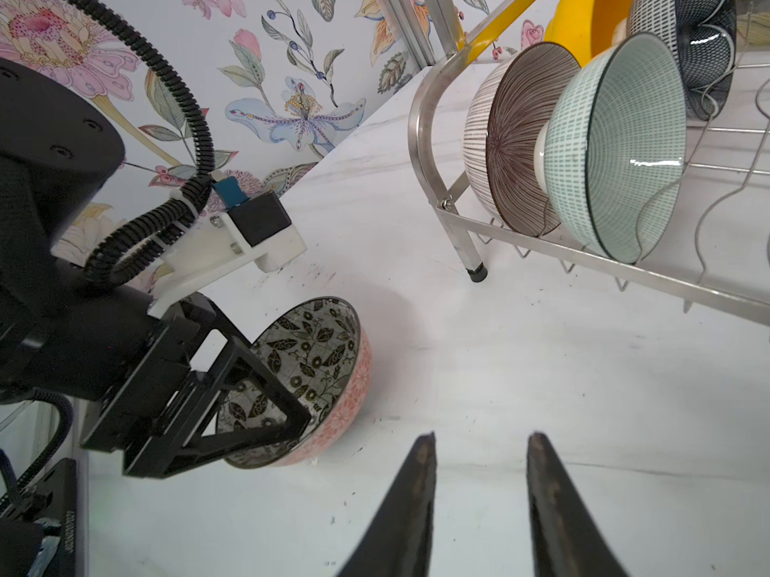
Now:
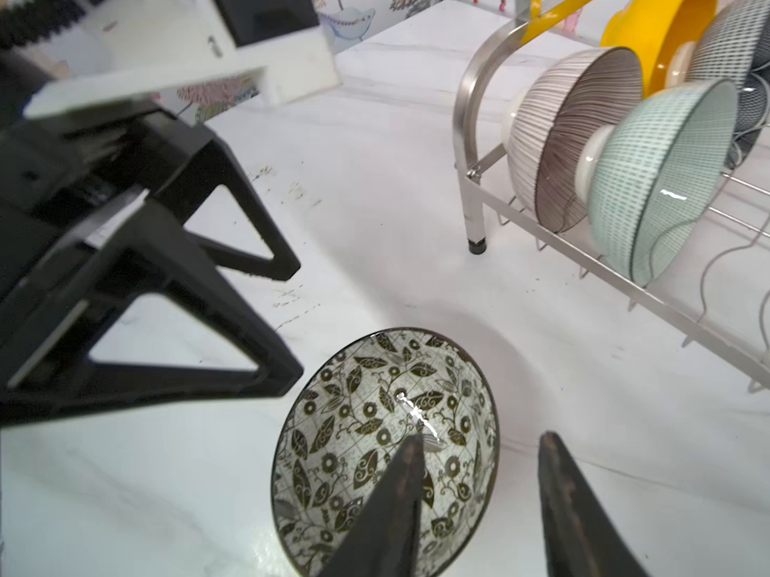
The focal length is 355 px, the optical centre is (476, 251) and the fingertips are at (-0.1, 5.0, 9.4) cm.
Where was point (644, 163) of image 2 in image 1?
[574, 136]
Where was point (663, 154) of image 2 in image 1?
[587, 120]
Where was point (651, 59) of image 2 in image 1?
[584, 47]
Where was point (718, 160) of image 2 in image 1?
[680, 115]
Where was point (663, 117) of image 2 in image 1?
[581, 88]
